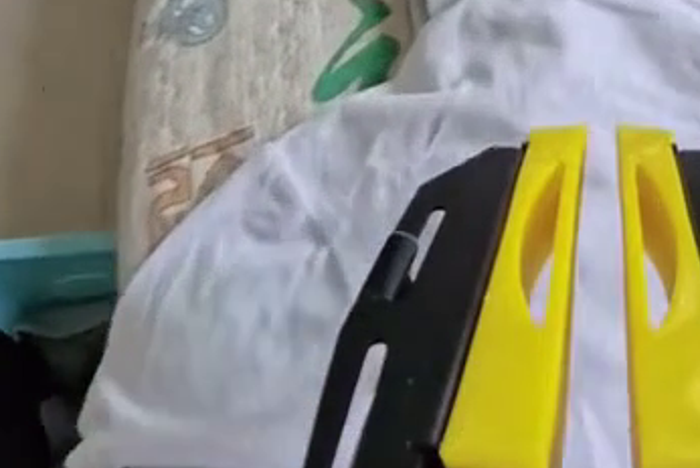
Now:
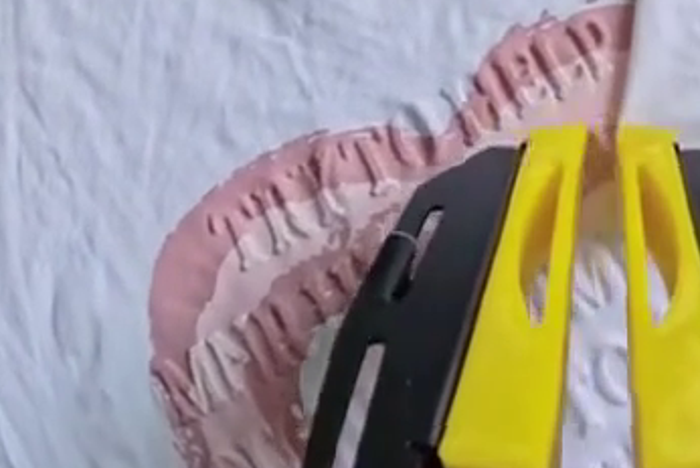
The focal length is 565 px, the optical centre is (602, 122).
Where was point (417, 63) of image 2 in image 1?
out of view
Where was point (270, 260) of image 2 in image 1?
out of view
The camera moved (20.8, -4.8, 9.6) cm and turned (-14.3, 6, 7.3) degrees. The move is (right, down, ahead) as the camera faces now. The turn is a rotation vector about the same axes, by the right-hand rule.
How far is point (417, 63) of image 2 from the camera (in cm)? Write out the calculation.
In image 1: out of view, so can't triangulate
Depth: about 18.6 cm
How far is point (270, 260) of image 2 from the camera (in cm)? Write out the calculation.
In image 1: out of view, so can't triangulate
Depth: about 16.1 cm
